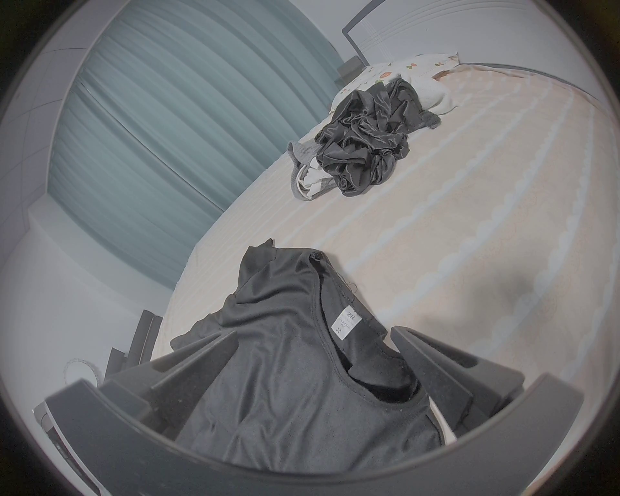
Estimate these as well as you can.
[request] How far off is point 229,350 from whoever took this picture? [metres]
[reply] 0.078 m
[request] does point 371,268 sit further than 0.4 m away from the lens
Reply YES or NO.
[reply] NO
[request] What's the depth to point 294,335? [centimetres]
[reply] 19.3 cm
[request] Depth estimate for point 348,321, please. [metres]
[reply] 0.161 m
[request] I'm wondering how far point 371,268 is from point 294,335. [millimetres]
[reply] 124 mm
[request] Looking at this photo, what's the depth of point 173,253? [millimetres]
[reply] 1706 mm
